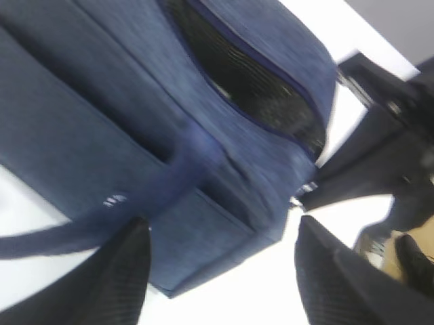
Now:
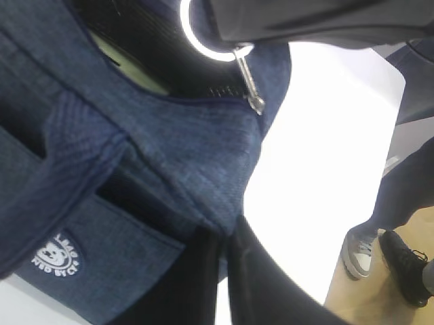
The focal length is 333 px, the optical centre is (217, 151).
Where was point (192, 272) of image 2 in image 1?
on the gripper
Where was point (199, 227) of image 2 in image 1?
on the gripper
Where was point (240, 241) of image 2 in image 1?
on the gripper
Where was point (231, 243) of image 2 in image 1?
on the gripper
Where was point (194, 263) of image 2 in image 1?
on the gripper
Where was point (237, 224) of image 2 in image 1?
on the gripper
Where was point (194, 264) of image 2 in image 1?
on the gripper
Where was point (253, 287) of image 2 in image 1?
on the gripper
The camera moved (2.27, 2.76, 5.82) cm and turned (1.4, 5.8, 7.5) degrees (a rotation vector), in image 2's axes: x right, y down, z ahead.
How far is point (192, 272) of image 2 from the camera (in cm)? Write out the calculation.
Match in image 1: it moves with the camera, so can't triangulate
Estimated depth ≈ 8.0 cm
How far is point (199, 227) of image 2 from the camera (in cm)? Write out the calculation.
Match in image 1: it moves with the camera, so can't triangulate
Estimated depth ≈ 10.6 cm
